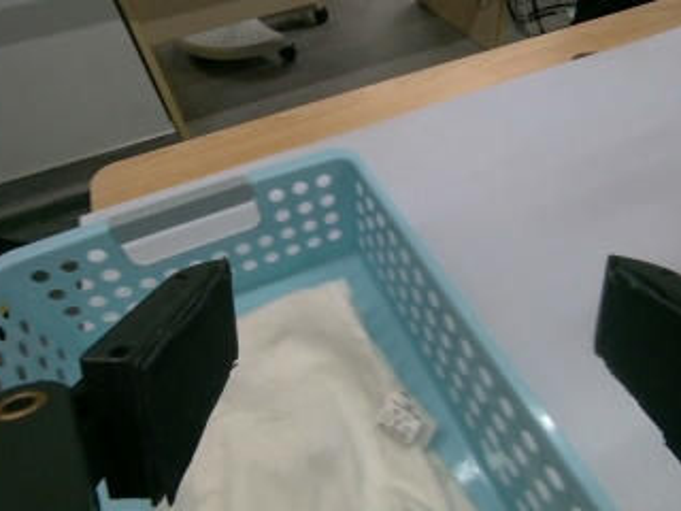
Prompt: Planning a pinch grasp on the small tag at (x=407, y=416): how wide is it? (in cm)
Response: 1.9 cm

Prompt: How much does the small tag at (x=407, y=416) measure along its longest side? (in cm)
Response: 3.0 cm

